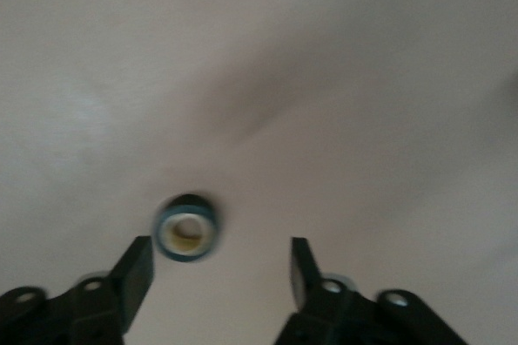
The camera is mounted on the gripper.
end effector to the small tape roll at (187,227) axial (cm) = 11.4
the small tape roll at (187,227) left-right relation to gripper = left
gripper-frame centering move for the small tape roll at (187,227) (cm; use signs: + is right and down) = [-3.5, 2.1]
